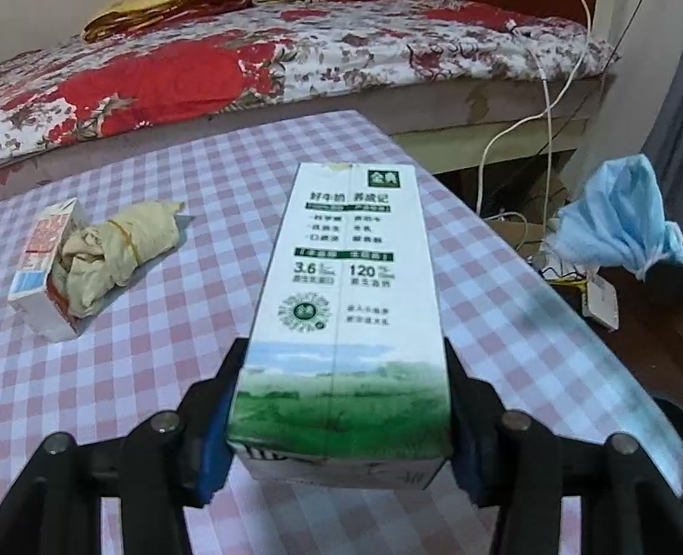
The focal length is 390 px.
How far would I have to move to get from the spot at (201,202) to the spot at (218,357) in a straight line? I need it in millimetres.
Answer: ~171 millimetres
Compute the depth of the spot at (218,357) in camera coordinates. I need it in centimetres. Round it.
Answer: ~22 centimetres
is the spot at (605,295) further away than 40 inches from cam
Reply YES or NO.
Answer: NO
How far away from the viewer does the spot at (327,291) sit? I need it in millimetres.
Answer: ~113 millimetres
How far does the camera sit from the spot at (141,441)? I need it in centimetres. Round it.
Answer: ~7 centimetres
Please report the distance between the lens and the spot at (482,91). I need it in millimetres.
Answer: ~588 millimetres
